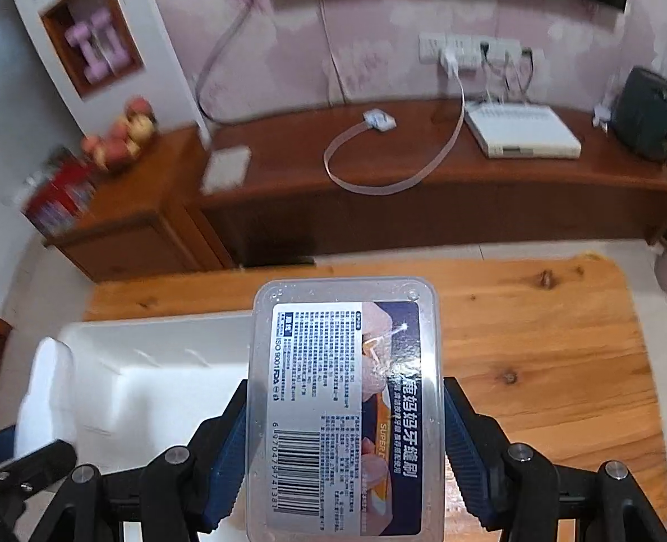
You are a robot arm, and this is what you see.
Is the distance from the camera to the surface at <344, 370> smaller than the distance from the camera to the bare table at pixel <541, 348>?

Yep.

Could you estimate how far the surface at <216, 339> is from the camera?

Measured from the camera, the surface at <216, 339> is 25.7 cm away.

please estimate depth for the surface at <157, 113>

The depth of the surface at <157, 113> is 91.8 cm.

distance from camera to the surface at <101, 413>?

The surface at <101, 413> has a depth from the camera of 26.5 cm.

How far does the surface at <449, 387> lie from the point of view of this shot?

The estimated depth of the surface at <449, 387> from the camera is 9.1 cm.

